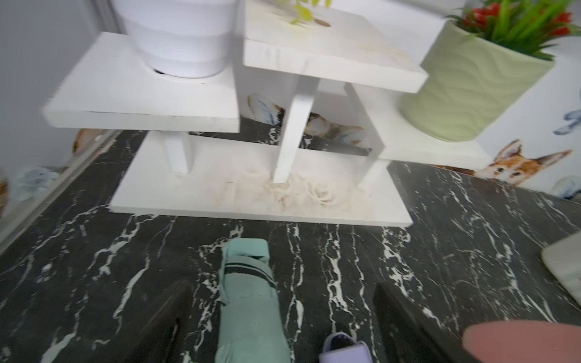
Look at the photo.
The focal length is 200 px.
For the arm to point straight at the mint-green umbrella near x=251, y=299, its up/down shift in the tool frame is 10.4 centimetres down.
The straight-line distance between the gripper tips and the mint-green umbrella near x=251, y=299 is 12.7 centimetres.
